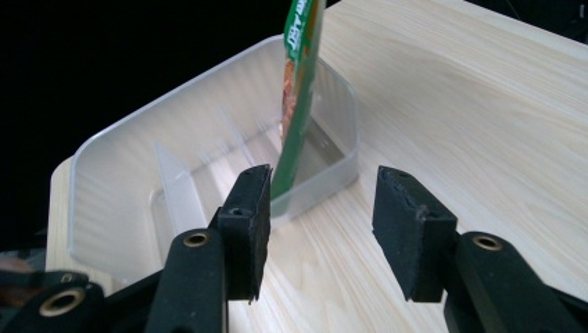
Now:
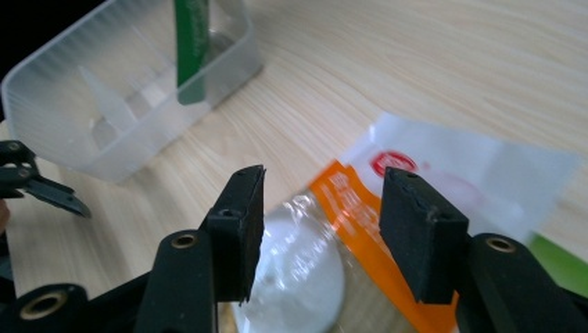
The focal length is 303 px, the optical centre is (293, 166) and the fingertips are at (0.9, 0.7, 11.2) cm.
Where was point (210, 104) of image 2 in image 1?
[290, 215]
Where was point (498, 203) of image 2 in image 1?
out of view
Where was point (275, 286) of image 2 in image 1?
out of view
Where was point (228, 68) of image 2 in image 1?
[323, 182]
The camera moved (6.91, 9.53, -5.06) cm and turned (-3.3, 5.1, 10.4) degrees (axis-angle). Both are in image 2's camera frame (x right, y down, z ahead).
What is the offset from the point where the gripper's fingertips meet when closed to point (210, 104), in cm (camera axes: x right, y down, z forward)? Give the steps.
In image 1: (290, 215)
Lens distortion: small
With the camera's turn undone = (290, 215) rotated by (3.3, -5.1, -10.4) degrees = (271, 200)
Disparity in y = 200 - 104 = 96 px
Pixels from centre = 200 - 166 = 34 px
Depth = (focal length * move down - pixels from centre * move ahead) / disparity = (303 * 9.53 - 34 * (-5.06)) / 96 = (2887.59 - (-172.04)) / 96 = 3059.63 / 96 = 31.9 cm
Right of the camera = (x - centre x) * depth / focal length = (210 - 293) * 31.9 / 303 = -8.7 cm
Down from the camera = (y - centre y) * depth / focal length = (104 - 166) * 31.9 / 303 = -6.5 cm
From the fingertips = (right, down, depth) - fingertips = (-8.7, -6.5, 31.9) - (0.9, 0.7, 11.2) = (-9.6, -7.2, 20.7) cm
Between the fingers? no
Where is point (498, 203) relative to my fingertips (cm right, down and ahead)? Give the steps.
In image 1: out of view, so can't triangulate
Depth by eye ≈ 13.6 cm
Right of the camera = (x - centre x) * depth / focal length = (498 - 293) * 13.6 / 303 = 9.2 cm
Down from the camera = (y - centre y) * depth / focal length = (203 - 166) * 13.6 / 303 = 1.7 cm
From the fingertips = (right, down, depth) - fingertips = (9.2, 1.7, 13.6) - (0.9, 0.7, 11.2) = (8.3, 1.0, 2.4) cm
Between the fingers? no
